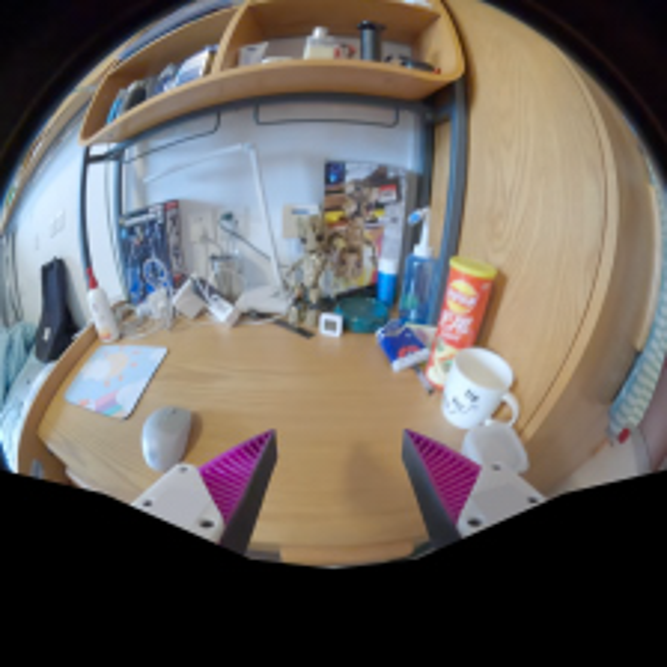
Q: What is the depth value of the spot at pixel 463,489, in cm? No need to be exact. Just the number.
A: 8
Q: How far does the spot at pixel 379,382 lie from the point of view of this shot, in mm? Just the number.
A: 428
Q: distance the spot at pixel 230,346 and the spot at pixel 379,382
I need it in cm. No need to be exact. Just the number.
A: 30
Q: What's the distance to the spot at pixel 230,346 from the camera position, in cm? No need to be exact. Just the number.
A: 50
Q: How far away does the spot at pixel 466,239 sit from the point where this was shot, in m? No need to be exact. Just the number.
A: 0.43
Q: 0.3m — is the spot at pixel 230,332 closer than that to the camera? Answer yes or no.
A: No
